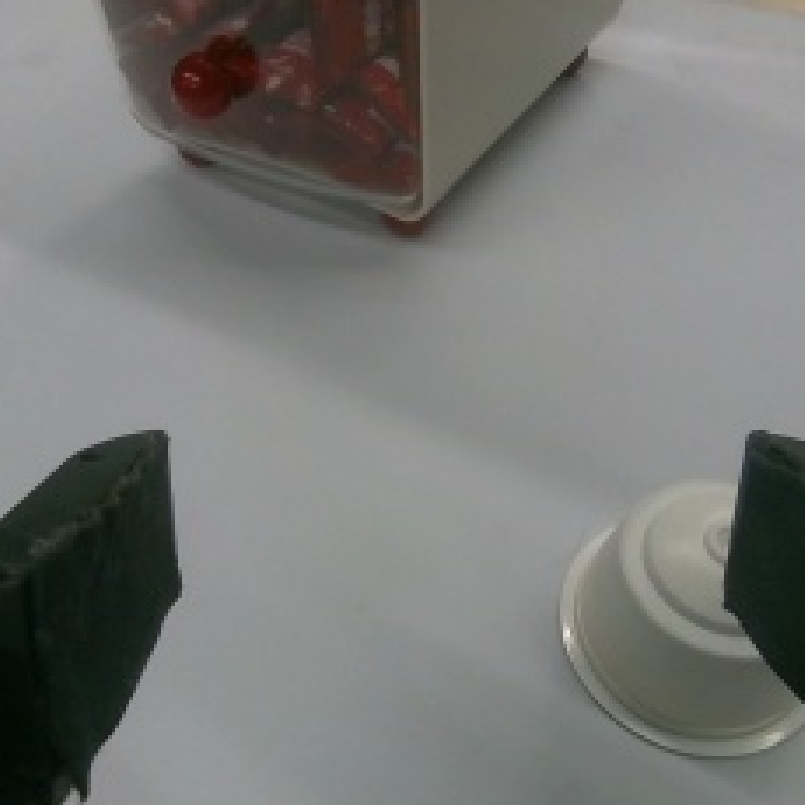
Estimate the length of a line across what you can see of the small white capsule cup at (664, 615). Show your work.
Actual span ≈ 5.1 cm
Edges: (630, 509), (711, 759)
Apparent span = √((711 - 630)² + (759 - 509)²) = 263 px
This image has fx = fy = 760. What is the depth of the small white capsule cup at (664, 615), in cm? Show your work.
Distance from the camera = focal length × actual span / apparent span = 760 × 5.1 / 263 = 14.7 cm
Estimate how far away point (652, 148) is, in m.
0.28
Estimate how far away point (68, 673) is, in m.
0.07
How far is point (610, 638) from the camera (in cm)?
15.0
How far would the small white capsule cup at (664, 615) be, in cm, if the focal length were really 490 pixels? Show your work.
Distance from the camera = focal length × actual span / apparent span = 490 × 5.1 / 263 = 9.5 cm
